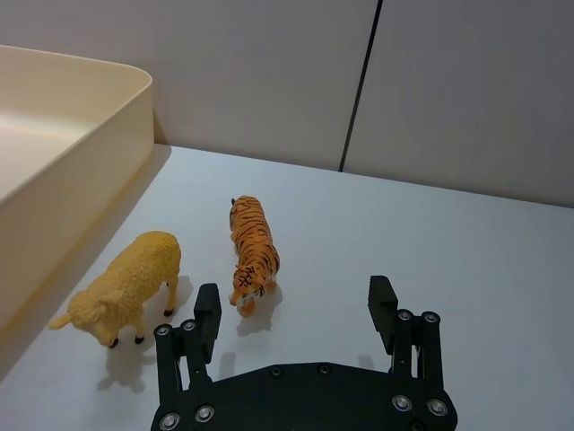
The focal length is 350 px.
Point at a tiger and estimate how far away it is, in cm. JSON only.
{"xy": [253, 245], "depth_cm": 22.1}
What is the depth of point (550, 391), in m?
0.225
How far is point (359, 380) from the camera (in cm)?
11.1
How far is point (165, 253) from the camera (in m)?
0.214
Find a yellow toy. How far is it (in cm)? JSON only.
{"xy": [128, 285], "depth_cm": 18.7}
